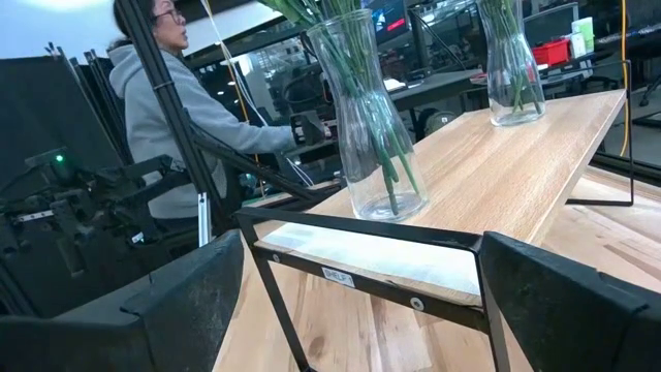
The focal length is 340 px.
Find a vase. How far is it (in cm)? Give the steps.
Pixel: (379, 164)
Endpoints: (339, 127), (395, 110)
Span in pixels = √((395 - 339)² + (127 - 110)²) = 59 px
Physical span ≈ 4.3 cm
Depth = focal length · physical span / span in pixels = 340 · 4.3 / 59 = 24.8 cm
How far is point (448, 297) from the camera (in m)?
0.15
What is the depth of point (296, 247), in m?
0.25
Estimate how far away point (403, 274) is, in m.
0.18
